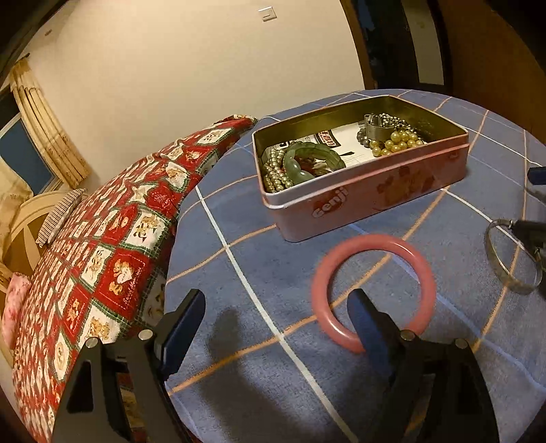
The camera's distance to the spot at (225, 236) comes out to 18.3 centimeters.
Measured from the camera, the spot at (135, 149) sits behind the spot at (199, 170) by 133.8 centimeters.
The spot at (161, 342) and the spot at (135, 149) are 234.7 centimeters apart.
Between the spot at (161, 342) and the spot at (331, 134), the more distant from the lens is the spot at (331, 134).
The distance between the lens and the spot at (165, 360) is 6.0 centimeters.
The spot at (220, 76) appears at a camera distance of 110.5 centimeters.
